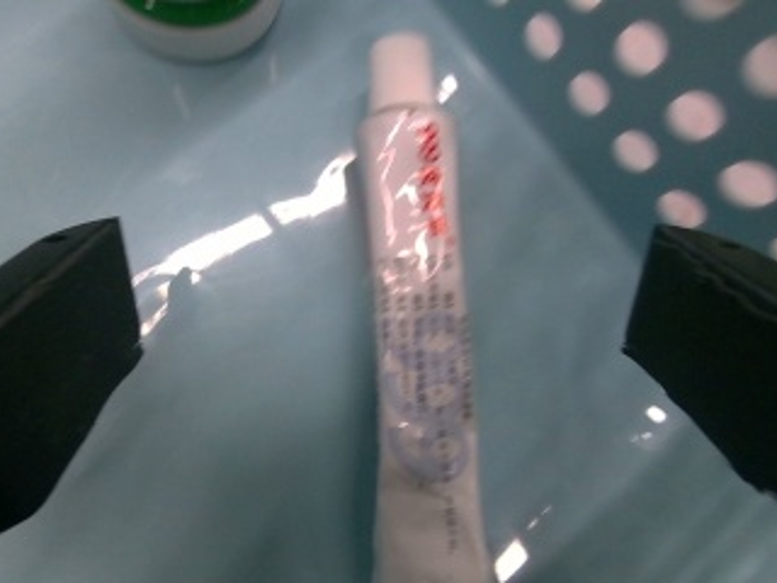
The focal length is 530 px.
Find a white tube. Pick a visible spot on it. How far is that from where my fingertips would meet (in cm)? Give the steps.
Where the fingertips would meet: at (370, 268), depth ≈ 10.8 cm
White tube: at (430, 547), depth ≈ 9.7 cm
Ahead = object depth - fingertip depth = 9.7 - 10.8 = -1.1 cm
Right of the fingertips ≈ 1.1 cm
Down from the fingertips ≈ 5.2 cm
Distance = √(ahead² + right² + down²) = √((-1.1)² + 1.1² + 5.2²) = 5.4 cm
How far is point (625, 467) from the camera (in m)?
0.119
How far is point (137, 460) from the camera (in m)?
0.112
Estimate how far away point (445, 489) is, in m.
0.097
